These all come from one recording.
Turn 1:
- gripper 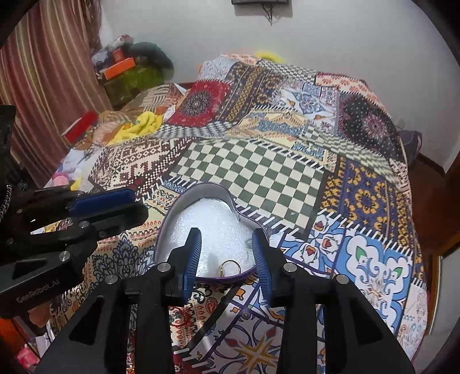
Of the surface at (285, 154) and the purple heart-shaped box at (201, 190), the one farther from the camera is the surface at (285, 154).
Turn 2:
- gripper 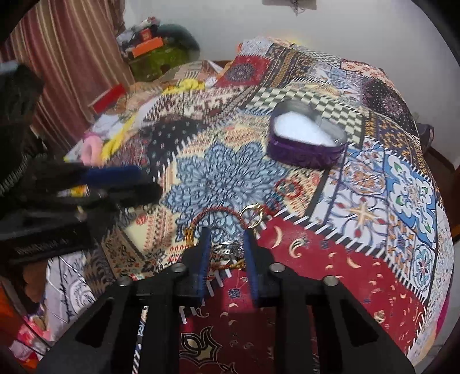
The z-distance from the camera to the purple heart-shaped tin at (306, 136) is 18 centimetres.
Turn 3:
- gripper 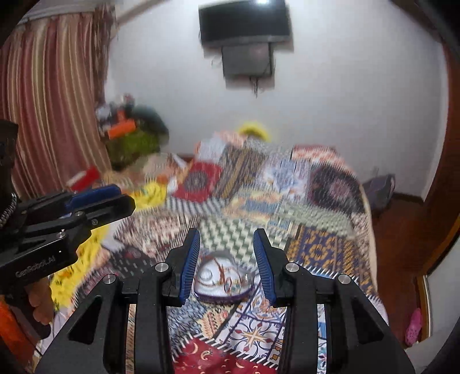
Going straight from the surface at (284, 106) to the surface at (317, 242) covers 124 centimetres.
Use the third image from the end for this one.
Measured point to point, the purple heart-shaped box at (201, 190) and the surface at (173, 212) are 4 centimetres apart.
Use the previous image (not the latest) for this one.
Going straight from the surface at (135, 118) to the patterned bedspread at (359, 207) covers 49 centimetres.
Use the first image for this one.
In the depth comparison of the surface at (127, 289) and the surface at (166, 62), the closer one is the surface at (127, 289).
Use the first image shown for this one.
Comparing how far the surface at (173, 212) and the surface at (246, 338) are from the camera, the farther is the surface at (173, 212).
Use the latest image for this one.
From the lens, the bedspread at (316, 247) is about 34 centimetres away.
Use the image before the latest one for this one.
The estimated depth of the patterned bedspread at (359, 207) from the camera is 13 centimetres.
